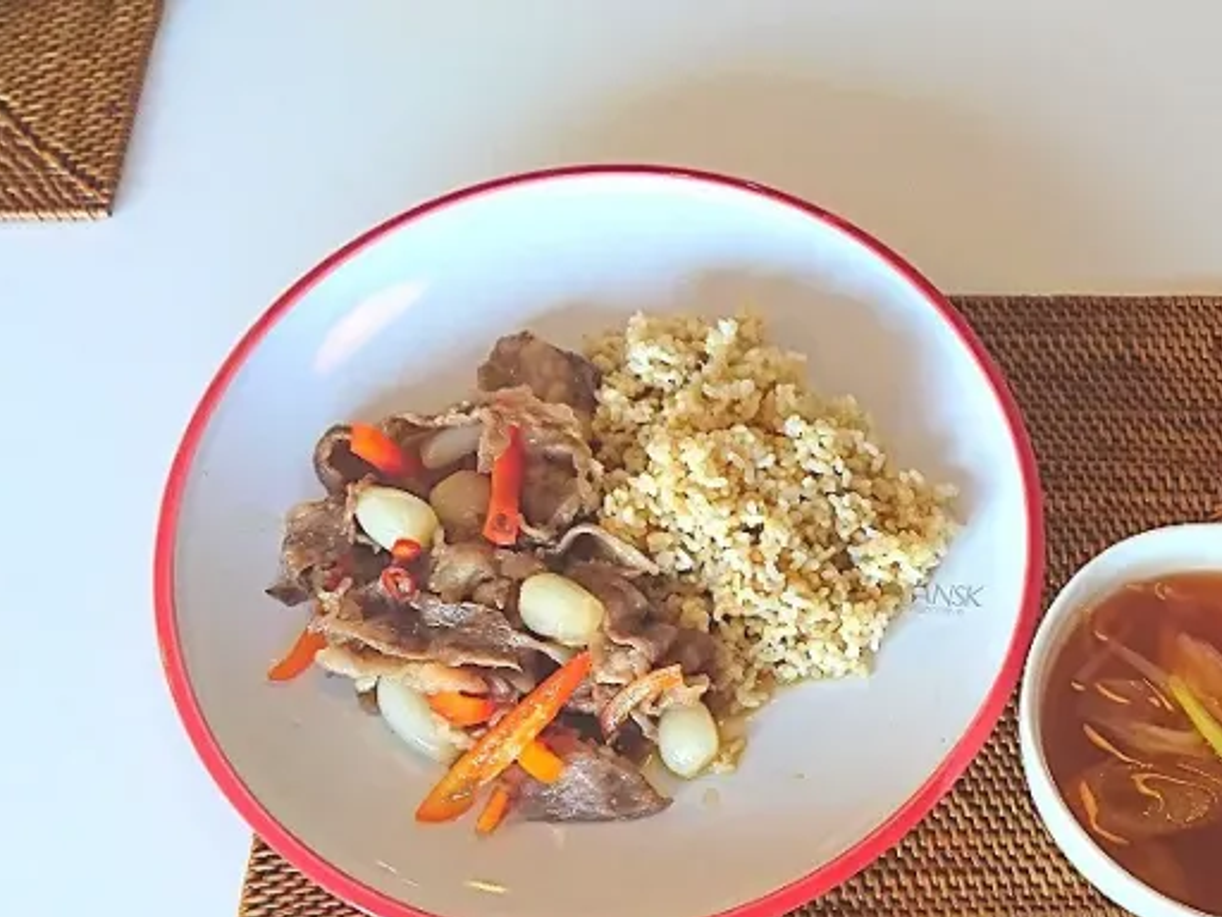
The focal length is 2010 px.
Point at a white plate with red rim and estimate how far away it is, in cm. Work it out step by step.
Pixel: (428, 361)
Edges: (163, 626), (1037, 490)
Apparent size = sqrt((1037 - 163)^2 + (626 - 490)^2) = 885 px
Physical size ≈ 25.5 cm
Distance from the camera = focal length * physical size / apparent size = 2010 * 25.5 / 885 = 57.9 cm
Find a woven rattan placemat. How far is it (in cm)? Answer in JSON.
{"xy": [991, 860], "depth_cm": 58.2}
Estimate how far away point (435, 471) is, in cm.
59.4
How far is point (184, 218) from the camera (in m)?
0.676
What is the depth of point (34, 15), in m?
0.694
